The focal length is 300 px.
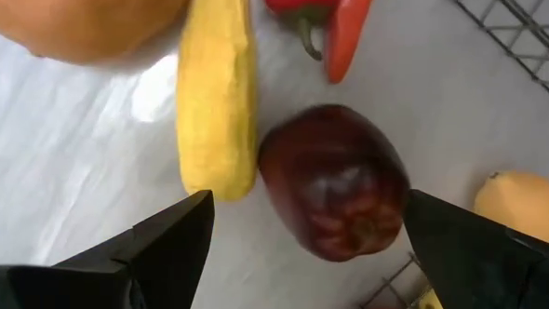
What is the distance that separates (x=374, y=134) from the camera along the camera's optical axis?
0.13 metres

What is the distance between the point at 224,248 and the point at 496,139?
18.9cm

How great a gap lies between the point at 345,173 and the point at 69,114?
135 mm

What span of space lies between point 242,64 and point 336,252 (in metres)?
0.09

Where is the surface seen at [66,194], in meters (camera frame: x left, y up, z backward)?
(0.107, -0.020, -0.156)

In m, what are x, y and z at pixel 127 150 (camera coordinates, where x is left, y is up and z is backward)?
(0.076, 0.002, -0.157)

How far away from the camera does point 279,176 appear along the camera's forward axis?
5.09 inches

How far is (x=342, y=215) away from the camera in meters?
0.11

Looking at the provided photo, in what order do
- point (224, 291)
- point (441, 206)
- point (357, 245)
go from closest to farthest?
point (441, 206) < point (357, 245) < point (224, 291)

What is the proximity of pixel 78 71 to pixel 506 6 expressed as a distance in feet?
0.80

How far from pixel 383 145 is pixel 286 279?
0.11m

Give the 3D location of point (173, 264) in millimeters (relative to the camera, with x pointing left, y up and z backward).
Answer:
(25, -28, -76)

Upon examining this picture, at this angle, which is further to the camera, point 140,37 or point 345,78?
point 345,78

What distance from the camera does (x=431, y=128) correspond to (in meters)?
0.18

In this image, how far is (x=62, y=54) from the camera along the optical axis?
0.11 m

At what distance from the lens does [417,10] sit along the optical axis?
0.17 metres

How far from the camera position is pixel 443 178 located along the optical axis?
0.633ft

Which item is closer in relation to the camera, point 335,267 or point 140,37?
point 140,37

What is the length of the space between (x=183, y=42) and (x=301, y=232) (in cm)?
9.3

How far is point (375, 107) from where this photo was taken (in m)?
0.18

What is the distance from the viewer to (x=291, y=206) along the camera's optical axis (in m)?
0.12

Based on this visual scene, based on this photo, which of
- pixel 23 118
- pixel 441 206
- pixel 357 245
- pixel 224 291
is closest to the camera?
pixel 441 206

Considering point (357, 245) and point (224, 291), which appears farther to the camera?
point (224, 291)
